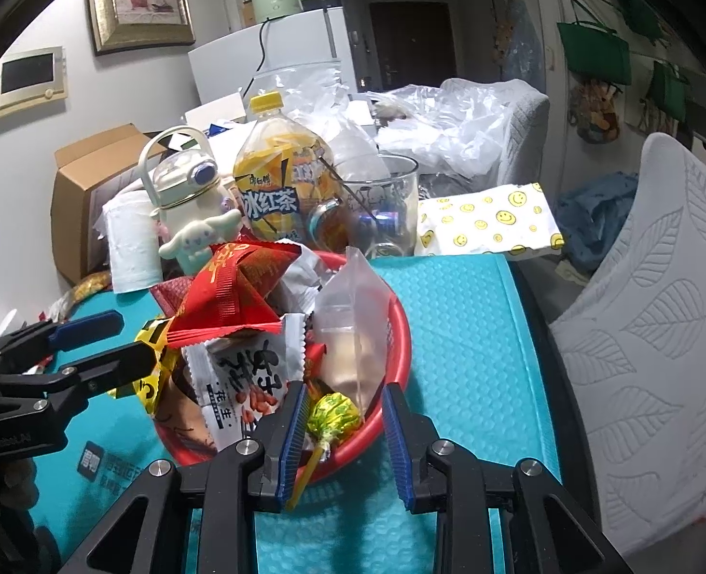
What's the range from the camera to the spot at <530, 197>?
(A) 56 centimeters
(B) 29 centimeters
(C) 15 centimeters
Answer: B
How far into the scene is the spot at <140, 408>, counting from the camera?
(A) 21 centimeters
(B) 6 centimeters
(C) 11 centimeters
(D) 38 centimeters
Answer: A
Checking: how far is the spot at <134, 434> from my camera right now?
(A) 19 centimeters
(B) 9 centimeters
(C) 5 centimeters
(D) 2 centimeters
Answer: A
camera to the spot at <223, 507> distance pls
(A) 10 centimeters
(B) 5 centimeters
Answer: B
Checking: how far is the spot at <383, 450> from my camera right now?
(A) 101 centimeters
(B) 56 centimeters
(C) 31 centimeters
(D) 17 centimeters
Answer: D
